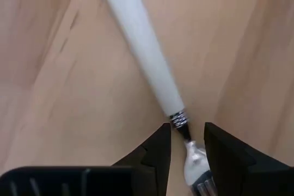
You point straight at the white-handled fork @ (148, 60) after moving 0.025 meters left and 0.040 meters up.
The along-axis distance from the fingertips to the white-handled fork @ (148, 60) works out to 0.013 meters.
